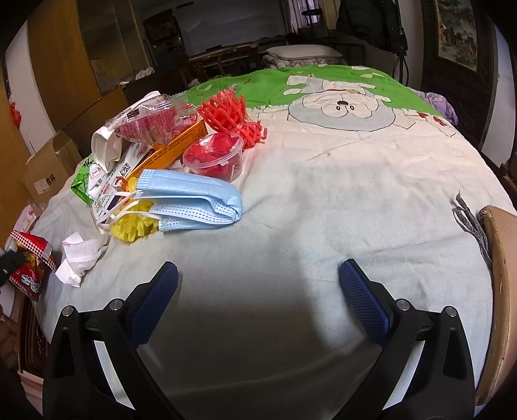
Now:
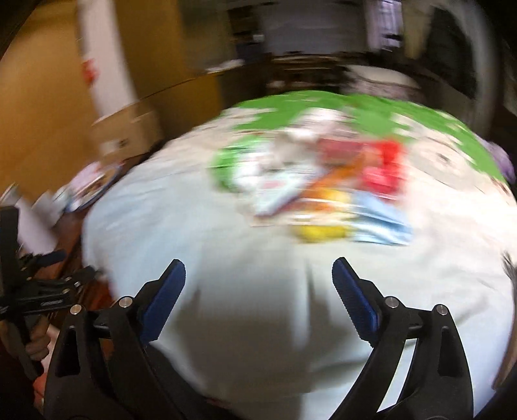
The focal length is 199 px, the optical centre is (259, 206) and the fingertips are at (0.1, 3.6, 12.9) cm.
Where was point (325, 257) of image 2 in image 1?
[134, 259]
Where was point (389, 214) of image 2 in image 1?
[186, 189]
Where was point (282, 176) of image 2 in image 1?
[111, 178]
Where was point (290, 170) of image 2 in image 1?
[117, 169]
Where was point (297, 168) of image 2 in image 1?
[121, 165]
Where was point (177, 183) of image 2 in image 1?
[67, 207]
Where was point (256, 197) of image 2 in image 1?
[95, 207]
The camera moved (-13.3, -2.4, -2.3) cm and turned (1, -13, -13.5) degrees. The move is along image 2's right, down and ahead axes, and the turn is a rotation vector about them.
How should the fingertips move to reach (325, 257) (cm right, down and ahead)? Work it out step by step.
Same point in image 1: (134, 259)
Lens distortion: too large to triangulate
Estimated depth: about 17.2 cm
Right of the camera: about 6.0 cm
Down from the camera: about 4.7 cm
From the fingertips = (right, down, depth) - fingertips = (6.0, 4.7, 17.2) - (0.1, 3.6, 12.9) = (5.9, 1.1, 4.3) cm
Between the fingers? no
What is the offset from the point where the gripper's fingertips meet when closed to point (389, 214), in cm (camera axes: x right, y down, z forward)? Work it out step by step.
Same point in image 1: (186, 189)
Lens distortion: too large to triangulate
Estimated depth: about 14.9 cm
Right of the camera: about 11.4 cm
Down from the camera: about 0.7 cm
From the fingertips = (right, down, depth) - fingertips = (11.4, 0.7, 14.9) - (0.1, 3.6, 12.9) = (11.3, -2.9, 2.0) cm
Between the fingers? no
